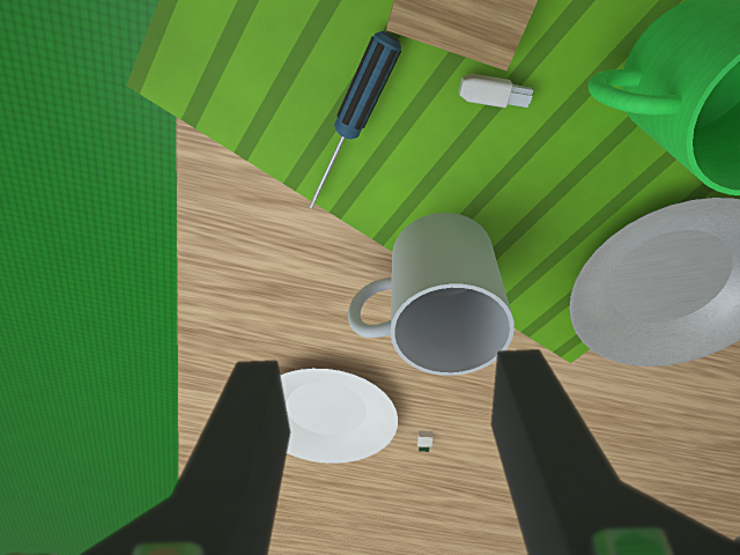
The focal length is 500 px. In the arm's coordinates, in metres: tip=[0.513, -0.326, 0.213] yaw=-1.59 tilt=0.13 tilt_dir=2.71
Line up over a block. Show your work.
Block: at (465, 26)
Where the gripper would land: (396, 44)
Offset right in the picture ~ 0.041 m
Offset up in the picture ~ 0.010 m
Picture right, in the arm's axes = (cos(yaw), sin(yaw)) = (cos(-1.59), sin(-1.59)) = (-0.019, -1.000)
Picture up, in the arm's axes = (-sin(yaw), cos(yaw)) = (1.000, -0.019)
Move = offset right * picture right + offset up * picture up = 0.041 * (-0.019, -1.000) + 0.010 * (1.000, -0.019) = (0.009, -0.041) m
Goal = tip + move = (0.513, -0.326) + (0.009, -0.041) = (0.522, -0.367) m
Length of the move = sqrt(0.009**2 + (-0.041)**2) = 0.042 m
Lined up before the move (within 0.02 m)? 0.042 >= 0.02, so no
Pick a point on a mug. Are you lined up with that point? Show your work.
Mug: at (686, 75)
Where the gripper would land: (396, 44)
Offset right in the picture ~ 0.152 m
Offset up in the picture ~ -0.011 m
Picture right, in the arm's axes = (cos(yaw), sin(yaw)) = (cos(-1.59), sin(-1.59)) = (-0.019, -1.000)
Picture up, in the arm's axes = (-sin(yaw), cos(yaw)) = (1.000, -0.019)
Move = offset right * picture right + offset up * picture up = 0.152 * (-0.019, -1.000) + (-0.011) * (1.000, -0.019) = (-0.014, -0.152) m
Goal = tip + move = (0.513, -0.326) + (-0.014, -0.152) = (0.499, -0.478) m
Length of the move = sqrt((-0.014)**2 + (-0.152)**2) = 0.153 m
Lined up (within 0.02 m)? 0.153 >= 0.02, so no
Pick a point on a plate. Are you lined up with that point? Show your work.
Plate: at (664, 287)
Where the gripper would land: (396, 44)
Offset right in the picture ~ 0.225 m
Offset up in the picture ~ -0.204 m
Picture right, in the arm's axes = (cos(yaw), sin(yaw)) = (cos(-1.59), sin(-1.59)) = (-0.019, -1.000)
Picture up, in the arm's axes = (-sin(yaw), cos(yaw)) = (1.000, -0.019)
Move = offset right * picture right + offset up * picture up = 0.225 * (-0.019, -1.000) + (-0.204) * (1.000, -0.019) = (-0.208, -0.221) m
Goal = tip + move = (0.513, -0.326) + (-0.208, -0.221) = (0.305, -0.547) m
Length of the move = sqrt((-0.208)**2 + (-0.221)**2) = 0.303 m
Lined up (within 0.02 m)? 0.303 >= 0.02, so no
